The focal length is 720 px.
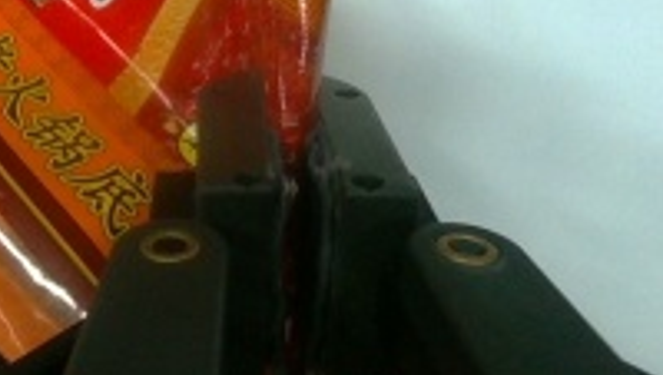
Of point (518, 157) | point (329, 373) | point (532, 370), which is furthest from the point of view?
point (518, 157)

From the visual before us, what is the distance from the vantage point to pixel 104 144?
0.295 ft

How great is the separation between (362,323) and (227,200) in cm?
1.9

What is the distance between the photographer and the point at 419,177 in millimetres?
138

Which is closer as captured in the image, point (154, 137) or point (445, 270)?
point (445, 270)

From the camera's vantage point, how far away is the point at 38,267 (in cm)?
8.5

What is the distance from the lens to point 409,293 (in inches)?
2.76

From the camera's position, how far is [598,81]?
150 millimetres

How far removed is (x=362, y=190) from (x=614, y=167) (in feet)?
0.283

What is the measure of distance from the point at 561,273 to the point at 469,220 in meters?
0.017

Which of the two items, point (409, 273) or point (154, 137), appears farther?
point (154, 137)

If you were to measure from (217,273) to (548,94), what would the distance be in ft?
0.331

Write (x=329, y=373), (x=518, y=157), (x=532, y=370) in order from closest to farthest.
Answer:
(x=532, y=370) → (x=329, y=373) → (x=518, y=157)

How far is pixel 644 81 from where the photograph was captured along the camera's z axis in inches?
5.96

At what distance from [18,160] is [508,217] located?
87mm

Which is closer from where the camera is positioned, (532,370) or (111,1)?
(532,370)

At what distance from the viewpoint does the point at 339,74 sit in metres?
0.142

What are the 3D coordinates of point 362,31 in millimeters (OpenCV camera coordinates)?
(6, -32, 146)

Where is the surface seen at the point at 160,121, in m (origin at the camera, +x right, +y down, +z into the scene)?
(-0.022, -0.008, 0.091)

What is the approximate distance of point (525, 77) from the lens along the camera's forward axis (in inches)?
5.83

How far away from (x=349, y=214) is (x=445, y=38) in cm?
8.5

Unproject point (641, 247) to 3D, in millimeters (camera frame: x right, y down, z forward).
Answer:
(53, 10, 140)

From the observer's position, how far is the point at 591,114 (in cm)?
14.7
